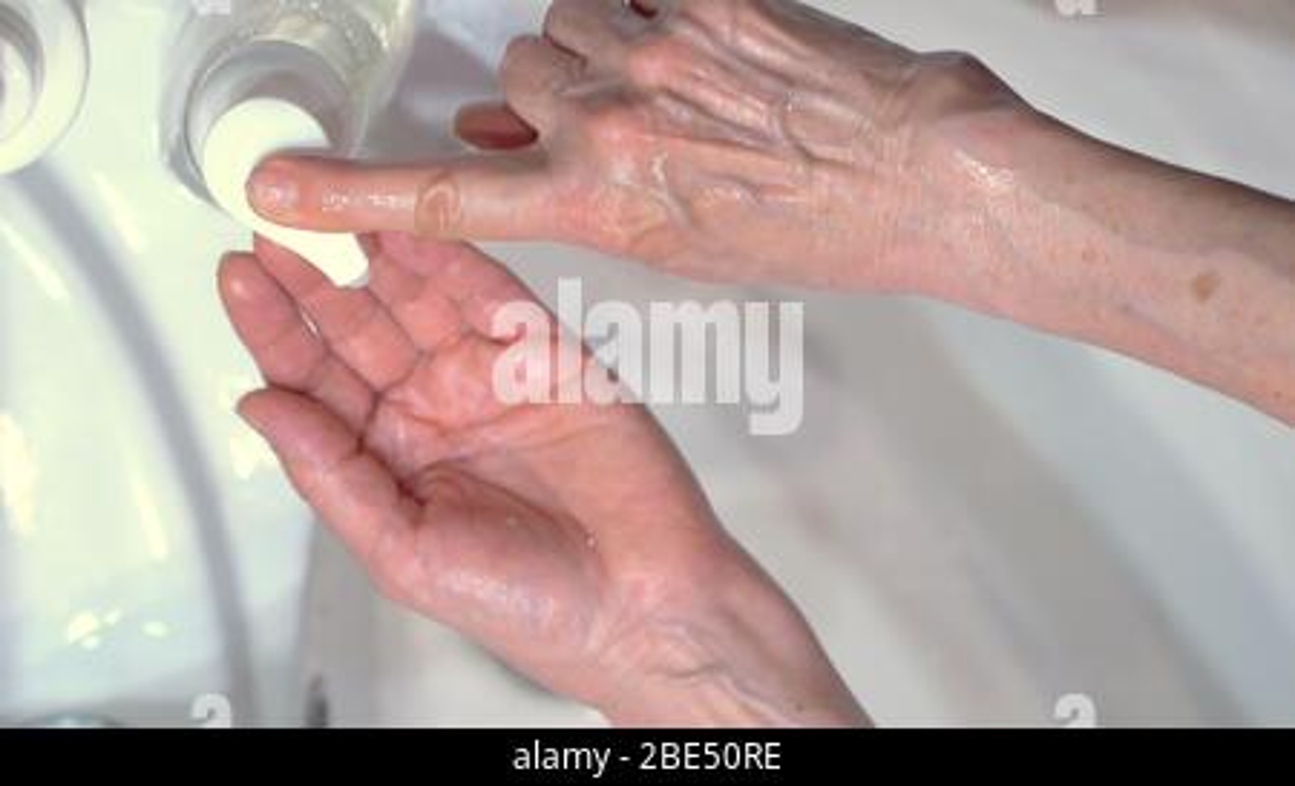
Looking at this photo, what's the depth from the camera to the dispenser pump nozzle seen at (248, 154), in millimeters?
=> 611 mm
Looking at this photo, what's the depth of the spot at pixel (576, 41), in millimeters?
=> 632 mm
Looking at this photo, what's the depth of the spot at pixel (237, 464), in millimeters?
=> 696 mm
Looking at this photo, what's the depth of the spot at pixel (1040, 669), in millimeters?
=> 807 mm
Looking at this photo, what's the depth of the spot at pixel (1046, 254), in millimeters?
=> 631 mm
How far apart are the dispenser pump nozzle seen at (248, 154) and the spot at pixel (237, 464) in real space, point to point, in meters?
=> 0.112 m
